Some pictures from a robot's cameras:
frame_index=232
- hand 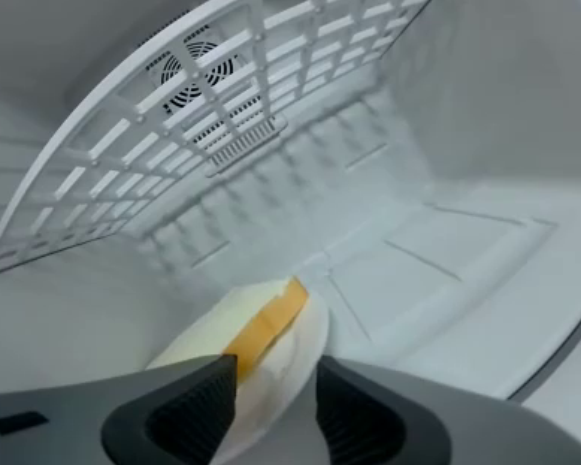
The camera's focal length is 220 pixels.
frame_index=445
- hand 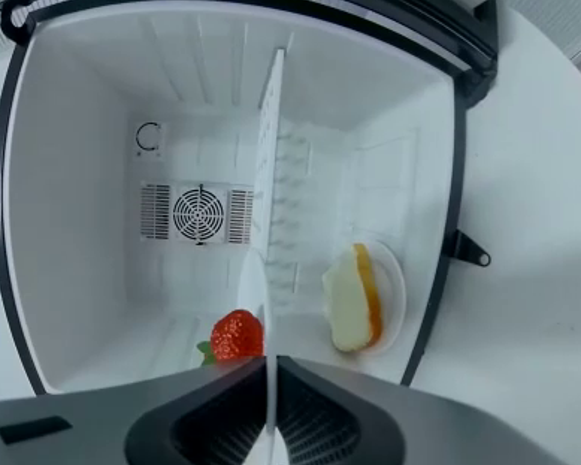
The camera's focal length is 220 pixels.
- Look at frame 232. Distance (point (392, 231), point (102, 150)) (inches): 9.5
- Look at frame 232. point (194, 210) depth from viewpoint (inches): 9.5
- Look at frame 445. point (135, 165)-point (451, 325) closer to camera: point (451, 325)
